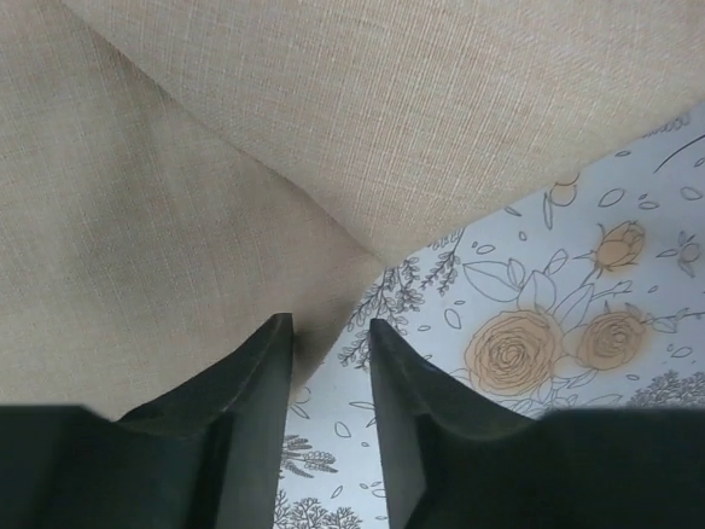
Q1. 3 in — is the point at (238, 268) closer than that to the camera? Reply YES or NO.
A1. NO.

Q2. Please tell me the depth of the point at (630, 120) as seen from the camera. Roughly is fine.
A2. 13 cm.

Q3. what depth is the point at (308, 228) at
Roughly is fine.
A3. 16 cm.

